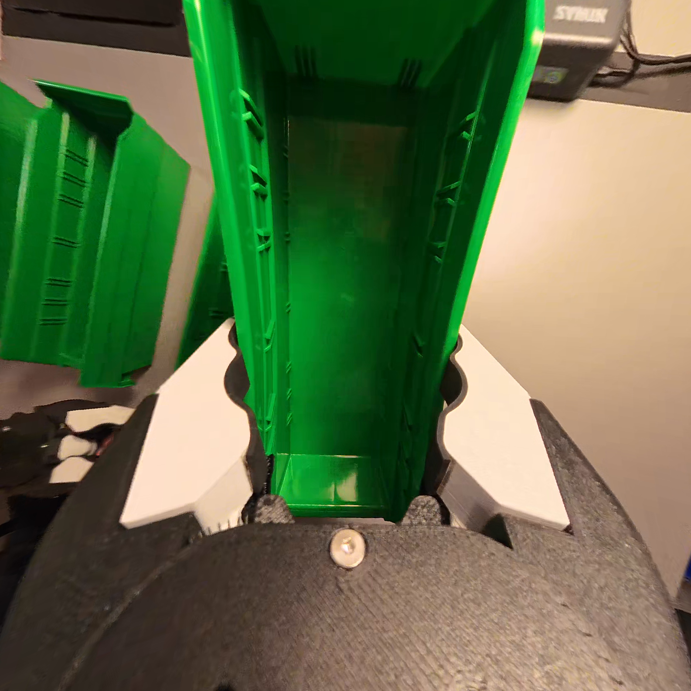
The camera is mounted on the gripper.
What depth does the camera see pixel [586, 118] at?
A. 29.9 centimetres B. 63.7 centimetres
A. 29.9 centimetres
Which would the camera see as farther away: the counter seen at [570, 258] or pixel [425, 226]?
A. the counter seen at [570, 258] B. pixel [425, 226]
A. the counter seen at [570, 258]
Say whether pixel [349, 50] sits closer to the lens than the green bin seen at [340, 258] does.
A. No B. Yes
B. Yes
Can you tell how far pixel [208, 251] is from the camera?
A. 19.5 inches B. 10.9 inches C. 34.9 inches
B. 10.9 inches
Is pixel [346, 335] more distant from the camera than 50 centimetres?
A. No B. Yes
A. No
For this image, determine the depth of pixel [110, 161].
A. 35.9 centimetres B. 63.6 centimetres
A. 35.9 centimetres
